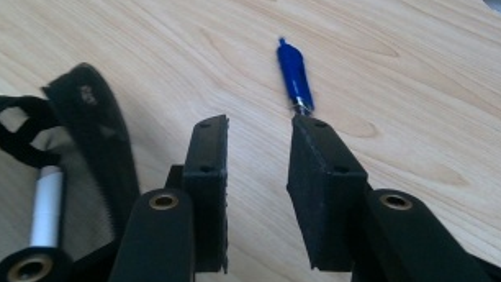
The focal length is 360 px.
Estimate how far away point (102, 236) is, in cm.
18.4
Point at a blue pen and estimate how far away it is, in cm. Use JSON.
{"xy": [290, 58], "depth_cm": 22.7}
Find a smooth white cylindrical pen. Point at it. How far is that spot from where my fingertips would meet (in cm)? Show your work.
Where the fingertips would meet: at (251, 151), depth ~ 11.2 cm
Smooth white cylindrical pen: at (49, 184), depth ~ 19.2 cm
Ahead = object depth - fingertip depth = 19.2 - 11.2 = 8.0 cm
Right of the fingertips ~ -10.3 cm
Down from the fingertips ~ 2.3 cm
Total distance = sqrt(ahead**2 + right**2 + down**2) = sqrt(8.0**2 + (-10.3)**2 + 2.3**2) = 13.2 cm
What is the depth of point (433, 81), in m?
0.222
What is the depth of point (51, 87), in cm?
15.6
